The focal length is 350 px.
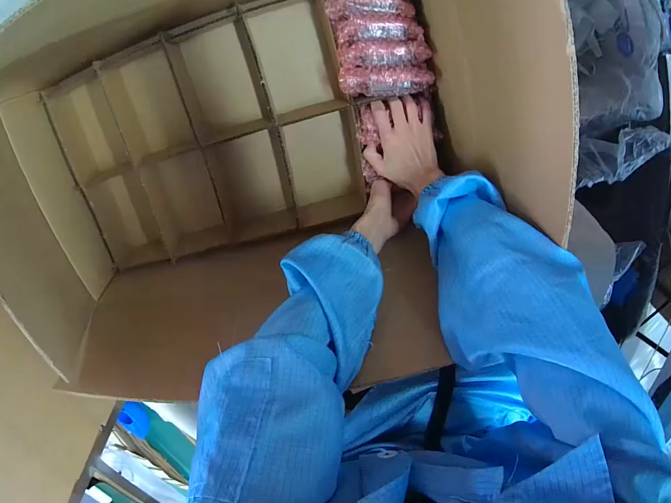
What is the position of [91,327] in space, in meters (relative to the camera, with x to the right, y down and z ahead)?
(-0.363, 0.129, 0.433)

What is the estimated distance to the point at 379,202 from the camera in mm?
467

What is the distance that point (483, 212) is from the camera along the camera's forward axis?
34.2 centimetres

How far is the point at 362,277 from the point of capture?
385 mm

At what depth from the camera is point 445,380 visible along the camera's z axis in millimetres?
414

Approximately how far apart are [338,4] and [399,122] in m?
0.183

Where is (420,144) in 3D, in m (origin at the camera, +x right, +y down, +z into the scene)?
(0.122, -0.145, 0.466)

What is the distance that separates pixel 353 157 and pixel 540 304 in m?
0.415

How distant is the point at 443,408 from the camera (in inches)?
16.07

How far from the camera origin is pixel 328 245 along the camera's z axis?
393 mm

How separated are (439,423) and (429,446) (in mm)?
32

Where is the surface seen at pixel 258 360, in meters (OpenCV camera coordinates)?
(-0.061, 0.092, 0.280)

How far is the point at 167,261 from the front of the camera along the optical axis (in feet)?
1.799

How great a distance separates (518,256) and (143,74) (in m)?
0.588

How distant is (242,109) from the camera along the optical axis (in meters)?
0.523

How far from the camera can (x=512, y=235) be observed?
30.2 centimetres
